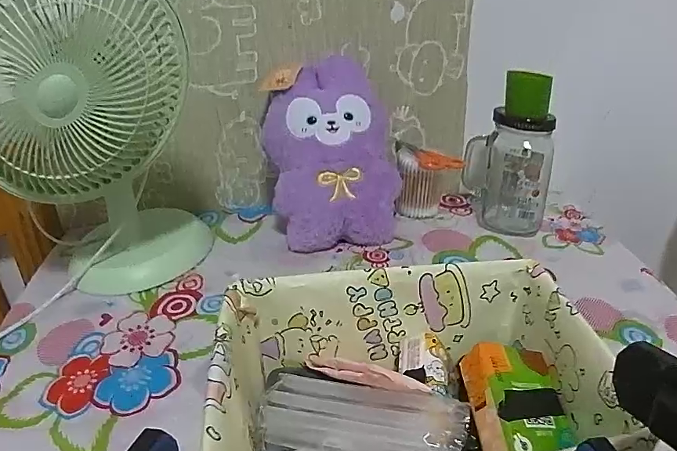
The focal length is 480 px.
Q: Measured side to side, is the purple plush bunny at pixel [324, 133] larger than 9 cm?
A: yes
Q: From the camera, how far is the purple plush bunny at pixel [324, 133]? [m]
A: 0.474
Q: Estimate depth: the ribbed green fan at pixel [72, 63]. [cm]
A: 28.0
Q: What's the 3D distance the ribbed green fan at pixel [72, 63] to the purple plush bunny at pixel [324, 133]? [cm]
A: 26.3
